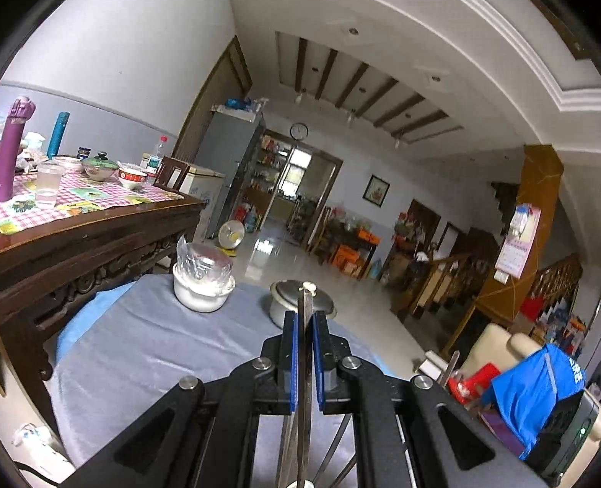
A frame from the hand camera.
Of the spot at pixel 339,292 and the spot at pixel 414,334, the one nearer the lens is the spot at pixel 414,334.
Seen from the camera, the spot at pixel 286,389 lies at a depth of 0.2 feet.
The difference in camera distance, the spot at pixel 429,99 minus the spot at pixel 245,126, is -2.0 feet.
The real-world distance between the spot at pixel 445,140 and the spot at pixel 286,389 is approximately 13.2 feet.
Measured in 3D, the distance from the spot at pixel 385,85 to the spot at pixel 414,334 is 10.6 feet.
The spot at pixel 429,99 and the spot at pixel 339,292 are 9.1 feet apart.
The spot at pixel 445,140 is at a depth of 9.6 feet.
